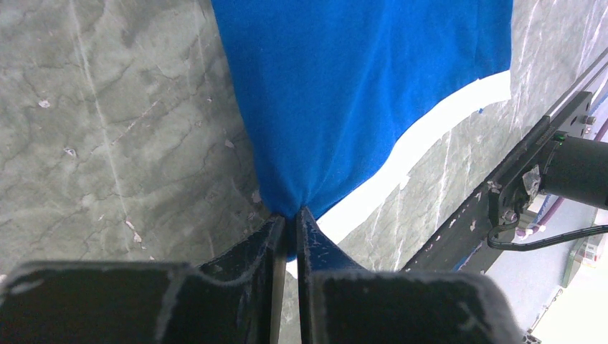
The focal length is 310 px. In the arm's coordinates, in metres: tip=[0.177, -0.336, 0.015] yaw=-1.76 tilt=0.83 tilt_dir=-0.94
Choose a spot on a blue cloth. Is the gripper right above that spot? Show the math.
Blue cloth: at (347, 66)
Going straight down, the gripper lands at: (285, 207)
Error right in the image ≈ 0.028 m
Error up in the image ≈ 0.065 m
Image right, in the arm's axes = (cos(yaw), sin(yaw)) = (cos(-1.76), sin(-1.76)) = (-0.188, -0.982)
Image up, in the arm's axes = (-sin(yaw), cos(yaw)) = (0.982, -0.188)
Move = error right × image right + error up × image up = 0.028 × (-0.188, -0.982) + 0.065 × (0.982, -0.188) = (0.059, -0.040) m
Goal = tip + move = (0.177, -0.336) + (0.059, -0.040) = (0.236, -0.376) m
Length of the move = √(0.059² + (-0.040)²) = 0.071 m
Lined up (within 0.02 m)? 0.071 ≥ 0.02, so no
